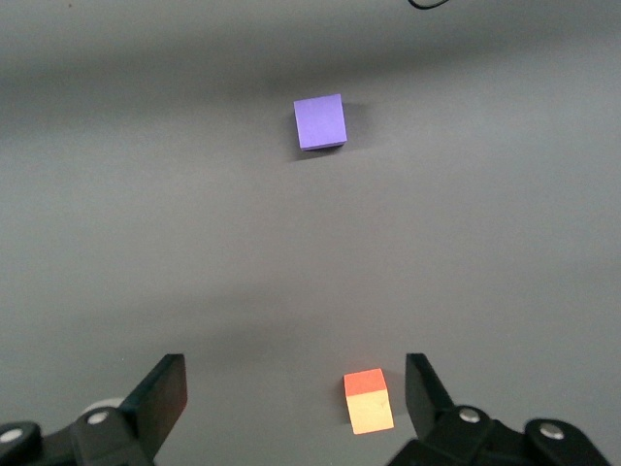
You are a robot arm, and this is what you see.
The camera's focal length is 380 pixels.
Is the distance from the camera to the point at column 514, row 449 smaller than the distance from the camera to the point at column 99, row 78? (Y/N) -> Y.
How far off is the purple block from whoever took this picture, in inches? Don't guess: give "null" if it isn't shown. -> Around 18.8 in.
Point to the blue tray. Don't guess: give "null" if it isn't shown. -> null
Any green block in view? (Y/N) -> N.
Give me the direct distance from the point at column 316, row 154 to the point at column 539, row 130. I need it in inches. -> Around 12.6 in.
